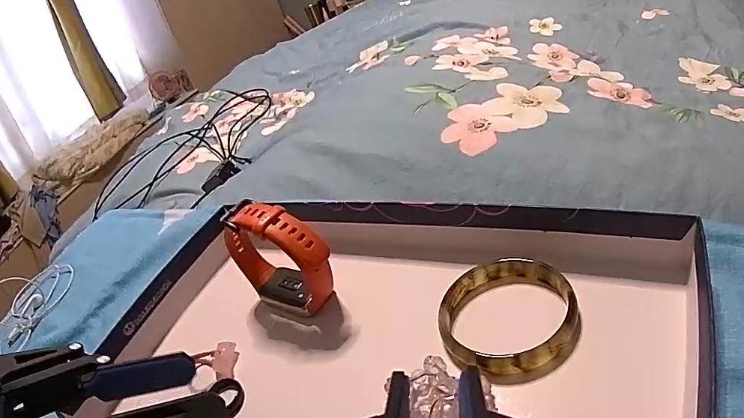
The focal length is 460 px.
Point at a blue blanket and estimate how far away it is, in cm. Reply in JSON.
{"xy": [625, 66], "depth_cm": 60.1}
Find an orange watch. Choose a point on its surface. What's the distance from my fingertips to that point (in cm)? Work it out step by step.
Where the fingertips would meet: at (435, 399), depth ≈ 12.9 cm
Orange watch: at (301, 289), depth ≈ 24.1 cm
Ahead = object depth − fingertip depth = 24.1 − 12.9 = 11.2 cm
Right of the fingertips ≈ -7.1 cm
Down from the fingertips ≈ -2.7 cm
Straight-line distance = √(ahead² + right² + down²) = √(11.2² + (-7.1)² + (-2.7)²) = 13.5 cm
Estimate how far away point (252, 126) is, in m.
0.837
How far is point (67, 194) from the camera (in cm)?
160.2
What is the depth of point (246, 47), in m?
2.376
